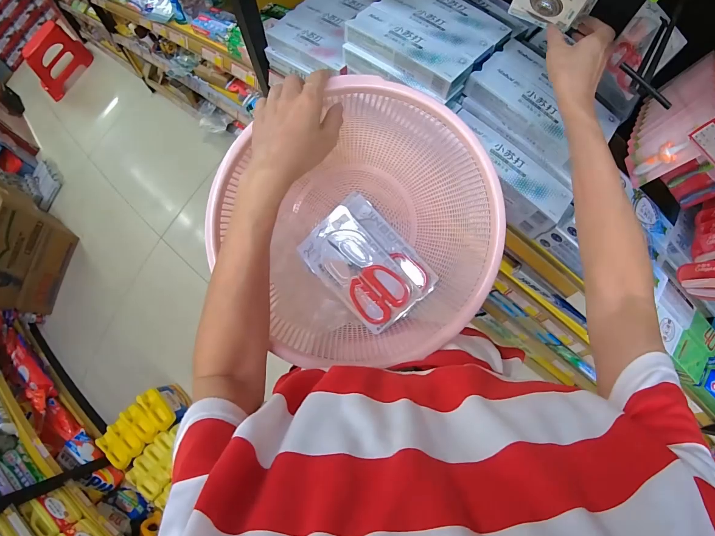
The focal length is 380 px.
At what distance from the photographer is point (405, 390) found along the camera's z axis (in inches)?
11.14

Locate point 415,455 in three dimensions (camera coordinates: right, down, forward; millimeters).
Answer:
(33, 116, 210)

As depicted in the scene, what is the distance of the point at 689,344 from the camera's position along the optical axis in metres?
0.463

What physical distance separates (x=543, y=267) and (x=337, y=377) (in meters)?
0.454

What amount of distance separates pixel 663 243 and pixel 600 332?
0.326m

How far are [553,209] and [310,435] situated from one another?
43.5cm

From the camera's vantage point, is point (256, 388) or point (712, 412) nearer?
point (256, 388)

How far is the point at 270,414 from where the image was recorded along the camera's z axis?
0.810 feet

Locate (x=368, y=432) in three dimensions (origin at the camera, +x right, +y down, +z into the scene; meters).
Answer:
(0.005, 0.110, 0.236)

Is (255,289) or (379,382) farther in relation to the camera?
(255,289)

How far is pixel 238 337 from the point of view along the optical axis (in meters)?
0.312

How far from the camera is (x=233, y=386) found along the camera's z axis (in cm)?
30.5

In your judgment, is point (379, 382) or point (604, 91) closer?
point (379, 382)

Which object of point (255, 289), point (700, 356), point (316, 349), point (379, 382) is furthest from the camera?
point (700, 356)

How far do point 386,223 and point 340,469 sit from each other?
32.1 cm

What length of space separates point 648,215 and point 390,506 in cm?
58.2

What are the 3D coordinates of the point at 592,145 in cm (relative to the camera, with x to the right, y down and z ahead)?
(21.3, -12.2, 28.8)

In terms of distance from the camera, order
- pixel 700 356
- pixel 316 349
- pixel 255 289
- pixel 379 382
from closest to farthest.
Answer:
pixel 379 382 < pixel 255 289 < pixel 316 349 < pixel 700 356

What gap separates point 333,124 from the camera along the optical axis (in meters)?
0.347

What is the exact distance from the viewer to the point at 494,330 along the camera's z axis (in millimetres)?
1164

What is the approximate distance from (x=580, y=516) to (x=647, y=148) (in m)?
0.433

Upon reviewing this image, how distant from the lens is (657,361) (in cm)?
20.8

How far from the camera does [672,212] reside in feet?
1.634
